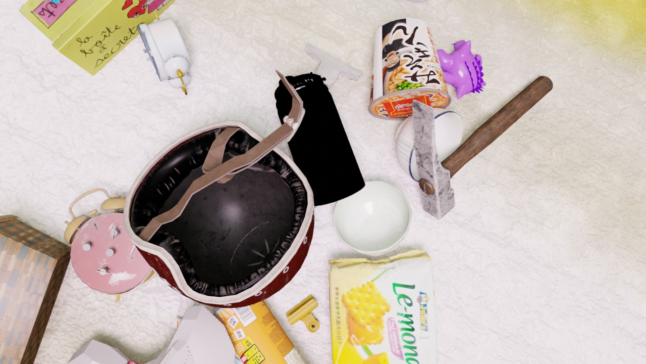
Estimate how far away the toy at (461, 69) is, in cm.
74.5
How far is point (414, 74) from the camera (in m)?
0.647
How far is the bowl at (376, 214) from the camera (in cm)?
70.4
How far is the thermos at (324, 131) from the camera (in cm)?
68.2
